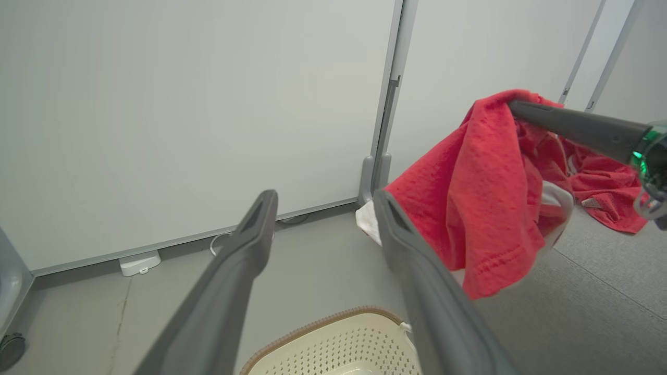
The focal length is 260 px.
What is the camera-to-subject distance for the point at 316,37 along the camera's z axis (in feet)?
2.049

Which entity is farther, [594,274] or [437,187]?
[594,274]

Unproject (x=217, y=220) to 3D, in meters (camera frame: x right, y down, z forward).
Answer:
(-0.335, 0.118, 0.726)

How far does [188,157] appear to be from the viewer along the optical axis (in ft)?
2.007

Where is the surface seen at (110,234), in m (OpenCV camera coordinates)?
(-0.550, 0.137, 0.605)

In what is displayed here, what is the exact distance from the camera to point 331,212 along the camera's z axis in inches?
38.87

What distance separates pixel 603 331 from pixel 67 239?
1.004 metres

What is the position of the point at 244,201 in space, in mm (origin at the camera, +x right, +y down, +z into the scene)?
(-261, 66, 738)

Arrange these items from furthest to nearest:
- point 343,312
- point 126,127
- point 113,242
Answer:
1. point 113,242
2. point 126,127
3. point 343,312

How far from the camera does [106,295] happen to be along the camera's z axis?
0.605 m

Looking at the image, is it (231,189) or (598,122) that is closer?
(598,122)

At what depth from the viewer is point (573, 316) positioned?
0.330m

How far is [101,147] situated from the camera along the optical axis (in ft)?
1.703

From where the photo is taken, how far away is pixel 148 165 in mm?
578

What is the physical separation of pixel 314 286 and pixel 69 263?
0.609 metres

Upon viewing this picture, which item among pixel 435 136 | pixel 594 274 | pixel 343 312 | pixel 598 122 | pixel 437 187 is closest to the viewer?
pixel 598 122

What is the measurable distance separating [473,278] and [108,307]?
0.795 meters

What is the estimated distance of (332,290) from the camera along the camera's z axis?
68.4 centimetres

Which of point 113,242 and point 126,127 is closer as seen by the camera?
point 126,127

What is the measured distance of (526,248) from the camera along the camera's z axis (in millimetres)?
152

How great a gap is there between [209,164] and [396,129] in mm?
604

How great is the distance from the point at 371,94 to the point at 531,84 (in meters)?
0.824

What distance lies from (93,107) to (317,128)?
501 millimetres
